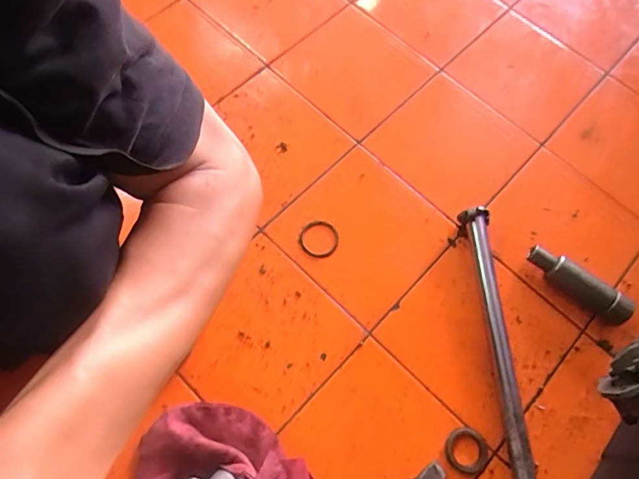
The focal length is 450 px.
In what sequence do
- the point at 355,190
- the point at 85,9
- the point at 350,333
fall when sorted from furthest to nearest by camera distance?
the point at 355,190 → the point at 350,333 → the point at 85,9

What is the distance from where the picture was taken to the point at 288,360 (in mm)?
562

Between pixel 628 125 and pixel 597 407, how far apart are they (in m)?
0.42

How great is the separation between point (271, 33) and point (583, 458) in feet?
2.54

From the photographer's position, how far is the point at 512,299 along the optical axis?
1.972ft

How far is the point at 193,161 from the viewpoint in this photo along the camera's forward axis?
0.27m

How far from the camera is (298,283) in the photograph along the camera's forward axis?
59.8cm

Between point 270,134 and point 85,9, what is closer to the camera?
point 85,9

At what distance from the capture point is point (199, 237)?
266 millimetres

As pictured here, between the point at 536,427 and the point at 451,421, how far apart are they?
4.19 inches

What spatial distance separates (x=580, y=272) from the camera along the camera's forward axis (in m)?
0.59

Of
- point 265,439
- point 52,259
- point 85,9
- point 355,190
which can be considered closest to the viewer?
point 52,259

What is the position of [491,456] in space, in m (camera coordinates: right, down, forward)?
(0.203, 0.257, 0.535)

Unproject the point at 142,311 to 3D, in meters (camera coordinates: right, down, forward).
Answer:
(-0.091, 0.037, 0.231)

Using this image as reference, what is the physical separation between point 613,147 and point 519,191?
172 mm

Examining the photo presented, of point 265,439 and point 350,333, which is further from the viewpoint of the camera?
point 350,333

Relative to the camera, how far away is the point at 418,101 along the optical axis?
0.74m

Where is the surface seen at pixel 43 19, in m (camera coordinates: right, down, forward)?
(-0.110, -0.087, 0.180)

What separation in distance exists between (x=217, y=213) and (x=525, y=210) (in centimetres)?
52.1

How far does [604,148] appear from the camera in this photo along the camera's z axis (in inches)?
27.23

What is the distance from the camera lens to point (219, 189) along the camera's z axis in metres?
0.28

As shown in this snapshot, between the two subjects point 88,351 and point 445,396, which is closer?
point 88,351

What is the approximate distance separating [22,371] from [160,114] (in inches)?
16.24
